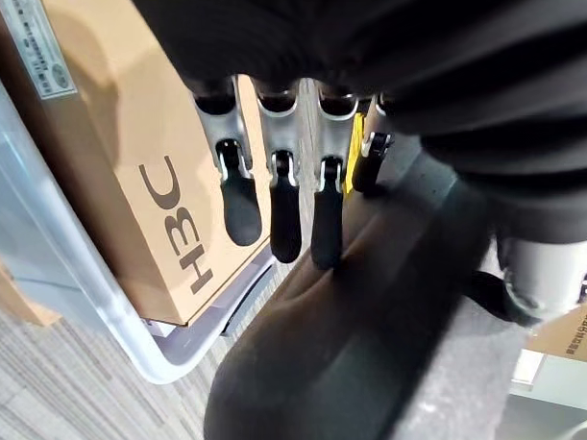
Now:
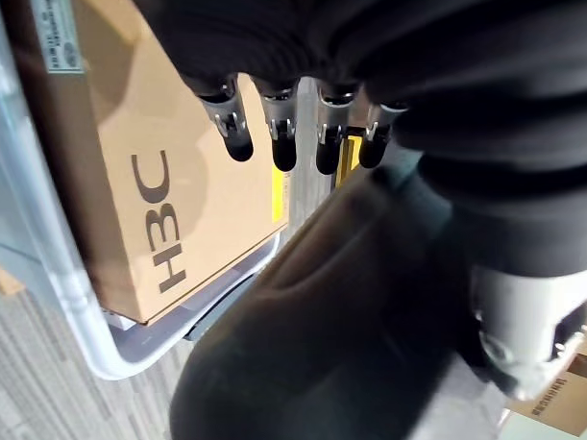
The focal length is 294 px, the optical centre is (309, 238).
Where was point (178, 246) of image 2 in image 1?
[199, 247]
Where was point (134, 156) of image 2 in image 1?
[141, 165]
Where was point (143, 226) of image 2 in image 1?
[164, 232]
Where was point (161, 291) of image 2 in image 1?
[194, 292]
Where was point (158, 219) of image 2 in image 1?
[176, 224]
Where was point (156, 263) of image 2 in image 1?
[183, 266]
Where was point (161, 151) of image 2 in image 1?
[165, 157]
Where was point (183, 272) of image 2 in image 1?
[209, 271]
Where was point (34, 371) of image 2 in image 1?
[84, 394]
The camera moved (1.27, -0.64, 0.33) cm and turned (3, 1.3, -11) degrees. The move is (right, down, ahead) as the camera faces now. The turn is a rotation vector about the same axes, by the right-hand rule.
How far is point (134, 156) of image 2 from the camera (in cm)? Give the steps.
Match in image 1: (141, 165)
Lens distortion: small
Corrected for the turn = (141, 165) rotated by (-3, -1.3, 11) degrees = (150, 149)
Shift in x = 150 - 134 = 16 px
Pixels from centre = 150 - 309 = -159 px
Depth = (focal length * move right - pixels from centre * move ahead) / shift = (294 * 1.27 - (-159) * 0.33) / 16 = (373.38 - (-52.47)) / 16 = 425.85 / 16 = 26.6 cm
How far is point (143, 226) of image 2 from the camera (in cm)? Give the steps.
Match in image 1: (164, 232)
Lens distortion: small
Corrected for the turn = (164, 232) rotated by (-3, -1.3, 11) degrees = (158, 219)
Shift in x = 158 - 143 = 15 px
Pixels from centre = 158 - 309 = -151 px
Depth = (focal length * move right - pixels from centre * move ahead) / shift = (294 * 1.27 - (-151) * 0.33) / 15 = (373.38 - (-49.83)) / 15 = 423.21 / 15 = 28.2 cm
